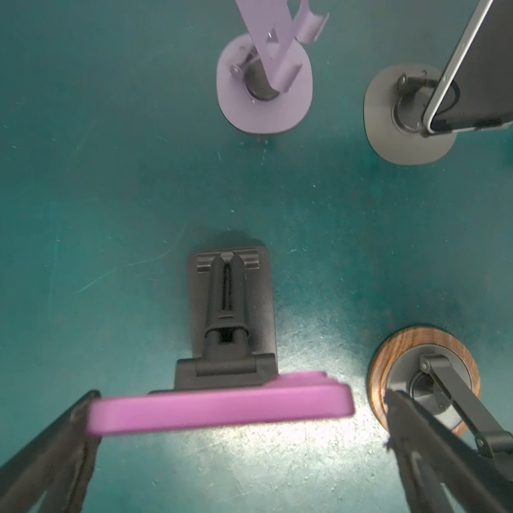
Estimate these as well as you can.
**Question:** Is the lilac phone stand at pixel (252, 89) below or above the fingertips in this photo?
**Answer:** above

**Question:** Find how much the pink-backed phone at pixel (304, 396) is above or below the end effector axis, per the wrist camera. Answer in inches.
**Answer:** up by 0.9 inches

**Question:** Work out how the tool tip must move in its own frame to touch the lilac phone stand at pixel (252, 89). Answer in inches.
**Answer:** right by 0.4 inches, then up by 3.5 inches, then forward by 8.3 inches

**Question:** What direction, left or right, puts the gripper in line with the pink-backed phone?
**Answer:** right

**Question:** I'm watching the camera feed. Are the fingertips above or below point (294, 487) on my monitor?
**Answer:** above

